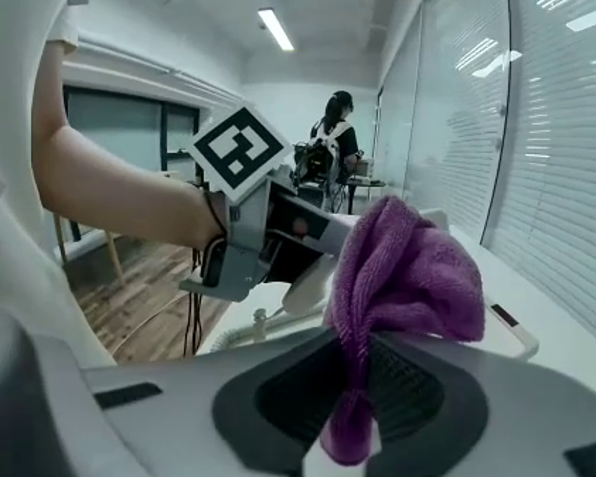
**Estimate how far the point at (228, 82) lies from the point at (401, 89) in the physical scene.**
Around 345.0 centimetres.

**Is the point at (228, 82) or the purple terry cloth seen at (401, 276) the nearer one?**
The closer one is the purple terry cloth seen at (401, 276).

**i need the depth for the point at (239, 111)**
It's 15.8 centimetres away.

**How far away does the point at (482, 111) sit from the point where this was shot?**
Depth: 48.1 centimetres.

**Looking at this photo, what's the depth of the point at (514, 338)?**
13.8 centimetres from the camera.

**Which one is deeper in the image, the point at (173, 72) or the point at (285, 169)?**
The point at (173, 72), it's more distant.

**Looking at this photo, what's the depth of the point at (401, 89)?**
167.6 centimetres from the camera.

